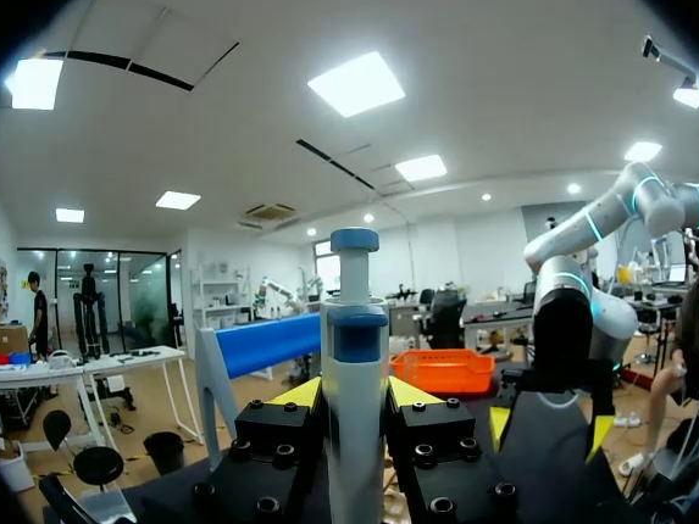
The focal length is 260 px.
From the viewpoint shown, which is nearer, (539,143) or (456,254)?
(539,143)

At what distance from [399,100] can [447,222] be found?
145.18 inches

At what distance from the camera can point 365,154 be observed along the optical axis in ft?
9.538

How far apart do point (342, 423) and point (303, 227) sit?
17.629ft

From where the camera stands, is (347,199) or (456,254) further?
(456,254)

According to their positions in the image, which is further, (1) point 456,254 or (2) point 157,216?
(1) point 456,254

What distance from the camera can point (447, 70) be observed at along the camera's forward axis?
1.529 metres

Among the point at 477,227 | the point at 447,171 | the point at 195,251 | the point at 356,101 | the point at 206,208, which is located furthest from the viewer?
the point at 477,227

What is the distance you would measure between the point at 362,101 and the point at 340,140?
2.396 ft

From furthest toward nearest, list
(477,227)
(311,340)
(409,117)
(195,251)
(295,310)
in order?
(477,227), (195,251), (295,310), (409,117), (311,340)

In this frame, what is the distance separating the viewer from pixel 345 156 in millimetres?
2929

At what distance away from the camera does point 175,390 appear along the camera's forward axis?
2.382 meters

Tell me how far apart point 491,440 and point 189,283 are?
5.058 m

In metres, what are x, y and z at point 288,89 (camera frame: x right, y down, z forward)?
(-0.488, -1.399, 1.708)

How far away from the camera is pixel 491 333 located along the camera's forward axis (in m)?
3.466

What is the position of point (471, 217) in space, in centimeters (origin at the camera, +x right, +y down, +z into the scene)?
(257.6, -98.5, 503.6)

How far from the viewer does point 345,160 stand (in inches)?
118.55

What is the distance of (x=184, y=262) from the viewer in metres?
4.292

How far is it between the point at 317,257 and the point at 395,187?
3.123m

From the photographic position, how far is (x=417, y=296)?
16.132 ft

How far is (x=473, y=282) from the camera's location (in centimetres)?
489.2

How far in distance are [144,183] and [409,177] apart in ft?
11.906

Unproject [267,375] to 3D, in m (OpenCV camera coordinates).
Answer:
(-1.067, 1.457, 3.002)
